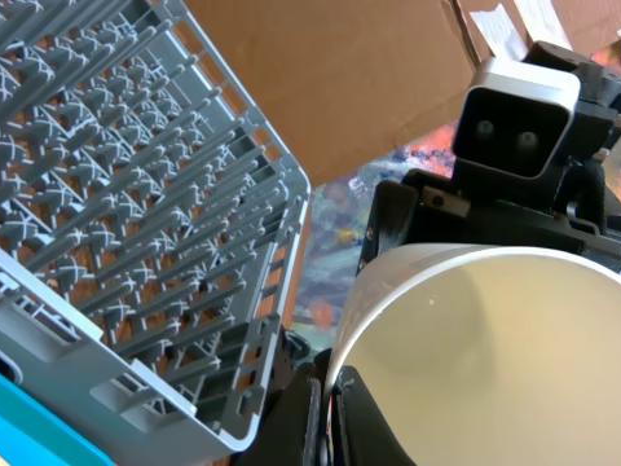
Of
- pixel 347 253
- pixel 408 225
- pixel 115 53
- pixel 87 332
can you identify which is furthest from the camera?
pixel 347 253

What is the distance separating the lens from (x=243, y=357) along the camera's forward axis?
0.452 m

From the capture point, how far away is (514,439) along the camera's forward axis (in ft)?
0.357

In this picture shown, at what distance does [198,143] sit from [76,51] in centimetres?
19.2

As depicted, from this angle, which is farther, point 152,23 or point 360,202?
point 360,202

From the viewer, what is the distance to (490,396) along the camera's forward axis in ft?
0.383

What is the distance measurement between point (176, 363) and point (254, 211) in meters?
0.287

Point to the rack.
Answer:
[82, 194]

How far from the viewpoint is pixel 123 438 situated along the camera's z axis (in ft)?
1.117

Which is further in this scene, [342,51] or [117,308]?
[342,51]

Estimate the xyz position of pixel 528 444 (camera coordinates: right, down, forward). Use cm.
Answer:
(5.7, 5.5, 10.6)

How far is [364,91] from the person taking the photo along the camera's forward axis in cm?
78.9

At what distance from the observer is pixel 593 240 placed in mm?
187

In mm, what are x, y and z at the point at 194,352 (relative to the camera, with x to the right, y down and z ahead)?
(-128, 133, 469)

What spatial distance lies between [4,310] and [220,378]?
0.725ft

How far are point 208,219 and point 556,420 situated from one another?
20.13 inches

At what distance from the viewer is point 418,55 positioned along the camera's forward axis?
0.740m

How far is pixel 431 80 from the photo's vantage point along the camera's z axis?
76.3 cm
